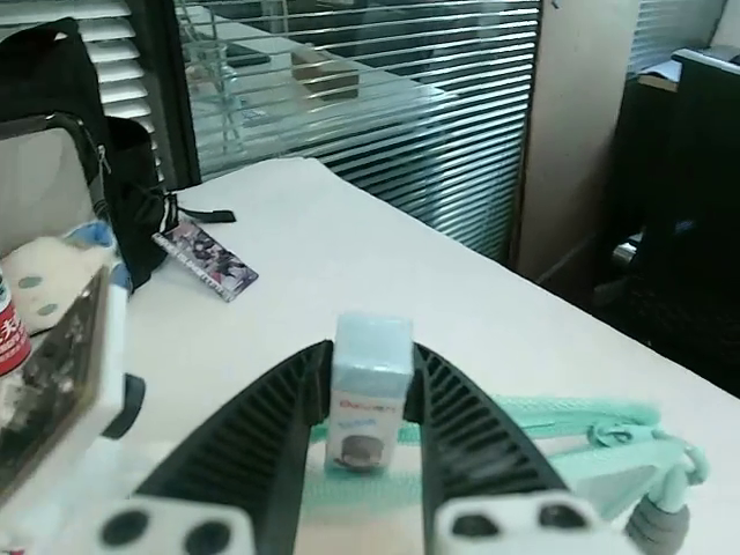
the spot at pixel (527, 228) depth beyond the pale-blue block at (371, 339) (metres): 1.112
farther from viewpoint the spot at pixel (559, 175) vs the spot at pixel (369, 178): spot at pixel (559, 175)
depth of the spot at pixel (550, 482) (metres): 0.087
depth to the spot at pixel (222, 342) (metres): 0.458
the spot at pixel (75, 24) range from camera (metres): 0.448
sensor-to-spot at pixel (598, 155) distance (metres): 1.352
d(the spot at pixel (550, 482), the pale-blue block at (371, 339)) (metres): 0.057
